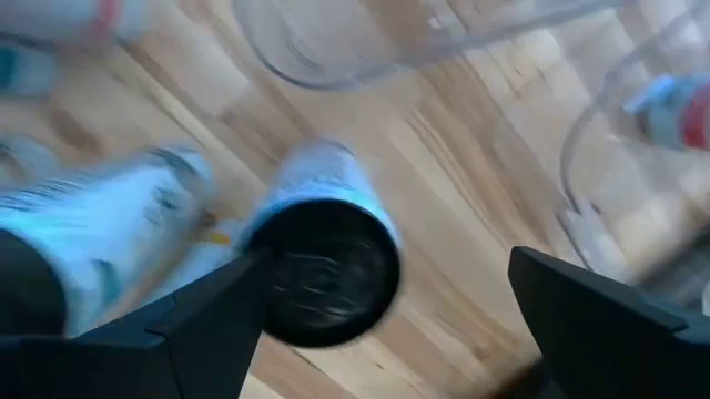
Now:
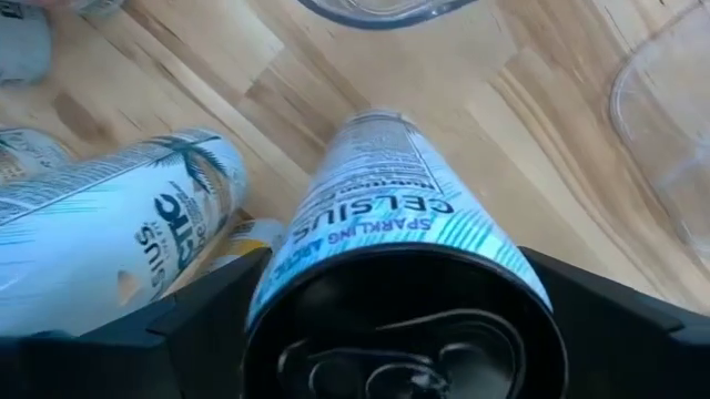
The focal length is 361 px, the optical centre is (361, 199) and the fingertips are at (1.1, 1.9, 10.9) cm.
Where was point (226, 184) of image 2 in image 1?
[200, 188]
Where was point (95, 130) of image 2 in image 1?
[85, 140]
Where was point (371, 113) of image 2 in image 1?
[318, 140]
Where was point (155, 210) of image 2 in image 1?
[154, 198]
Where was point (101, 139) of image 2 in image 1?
[90, 147]
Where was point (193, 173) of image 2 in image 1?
[178, 176]
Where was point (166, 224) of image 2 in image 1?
[162, 208]
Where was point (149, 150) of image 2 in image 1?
[145, 156]
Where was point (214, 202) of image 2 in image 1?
[192, 199]
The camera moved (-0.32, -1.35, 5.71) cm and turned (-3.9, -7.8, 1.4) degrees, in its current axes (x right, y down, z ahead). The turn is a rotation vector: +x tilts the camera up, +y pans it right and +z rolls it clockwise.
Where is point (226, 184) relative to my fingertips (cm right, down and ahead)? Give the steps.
Same point in image 1: (200, 188)
Lens distortion: small
With the camera's turn undone = (200, 188) rotated by (3.9, 7.8, -1.4) degrees = (255, 168)
Parallax in x = 255 − 226 = 29 px
Pixels from centre = 255 − 361 = -106 px
Depth = (focal length × move right − pixels from centre × move ahead) / parallax = (361 × (-0.32) − (-106) × 5.71) / 29 = (-115.52 − (-605.26)) / 29 = 489.74 / 29 = 16.9 cm
Right of the camera = (x − centre x) × depth / focal length = (226 − 361) × 16.9 / 361 = -6.3 cm
Down from the camera = (y − centre y) × depth / focal length = (184 − 199) × 16.9 / 361 = -0.7 cm
From the fingertips = (right, down, depth) − fingertips = (-6.3, -0.7, 16.9) − (1.1, 1.9, 10.9) = (-7.4, -2.6, 6.0) cm
Between the fingers? no
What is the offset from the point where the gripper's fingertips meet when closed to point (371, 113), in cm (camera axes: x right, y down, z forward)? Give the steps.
Same point in image 1: (318, 140)
Lens distortion: small
With the camera's turn undone = (318, 140) rotated by (3.9, 7.8, -1.4) degrees = (365, 115)
Parallax in x = 365 − 371 = -6 px, too small to triangulate
Depth by eye ≈ 18.9 cm
Right of the camera = (x − centre x) × depth / focal length = (371 − 361) × 18.9 / 361 = 0.5 cm
Down from the camera = (y − centre y) × depth / focal length = (113 − 199) × 18.9 / 361 = -4.5 cm
From the fingertips = (right, down, depth) − fingertips = (0.5, -4.5, 18.9) − (1.1, 1.9, 10.9) = (-0.6, -6.4, 8.0) cm
Between the fingers? no
